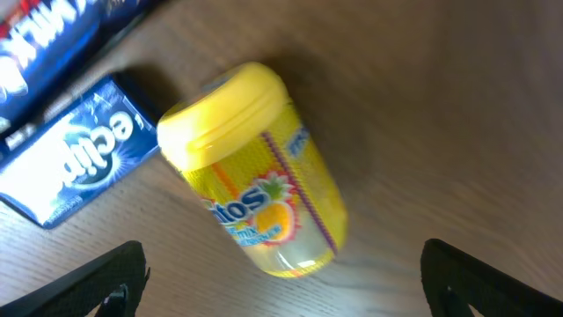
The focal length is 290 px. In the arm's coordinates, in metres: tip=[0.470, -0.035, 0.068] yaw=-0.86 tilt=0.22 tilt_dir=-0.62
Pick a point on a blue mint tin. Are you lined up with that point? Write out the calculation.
Blue mint tin: at (91, 145)
Spot straight below the gripper: (266, 220)
Gap right in the picture ≈ -0.069 m
Gap up in the picture ≈ 0.028 m
Picture right, in the arm's axes = (cos(yaw), sin(yaw)) = (cos(-0.86), sin(-0.86)) = (0.652, -0.758)
Picture up, in the arm's axes = (-sin(yaw), cos(yaw)) = (0.758, 0.652)
Move = gap right × picture right + gap up × picture up = -0.069 × (0.652, -0.758) + 0.028 × (0.758, 0.652) = (-0.024, 0.071) m
Target = tip + move = (0.470, -0.035) + (-0.024, 0.071) = (0.446, 0.036) m
Distance to move = √((-0.024)² + 0.071²) = 0.075 m
Lined up (within 0.02 m)? 0.075 ≥ 0.02, so no
